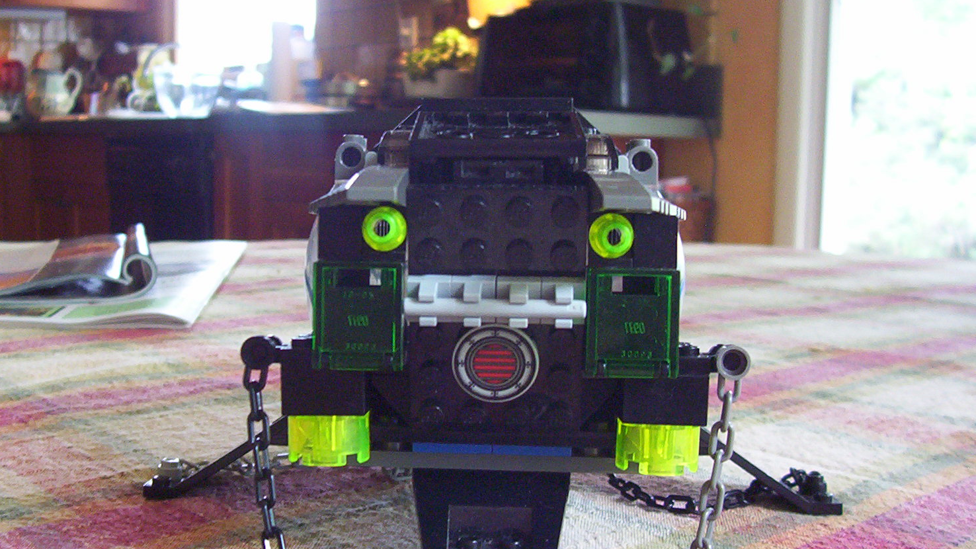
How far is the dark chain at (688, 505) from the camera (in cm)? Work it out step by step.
Edges: (621, 495), (826, 487)
Physical size ≈ 5.3 cm
Size in pixels = √((826 − 621)² + (495 − 487)²) = 205 px
Focal length ≈ 1340 px
Distance from the camera = focal length × physical size / size in pixels = 1340 × 5.3 / 205 = 34.6 cm
